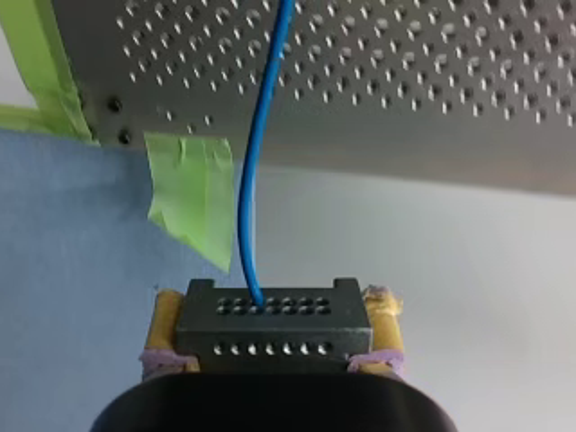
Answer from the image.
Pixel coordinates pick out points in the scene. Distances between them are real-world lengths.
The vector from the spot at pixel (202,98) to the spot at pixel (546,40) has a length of two hundred twenty-four millimetres.
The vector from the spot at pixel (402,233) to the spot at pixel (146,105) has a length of two hundred thirty-eight millimetres.
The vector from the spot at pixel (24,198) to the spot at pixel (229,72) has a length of two hundred sixty-four millimetres.
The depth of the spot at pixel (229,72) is three hundred seventy-eight millimetres.
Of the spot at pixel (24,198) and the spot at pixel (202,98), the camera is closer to the spot at pixel (202,98).
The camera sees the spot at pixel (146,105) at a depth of four hundred five millimetres.
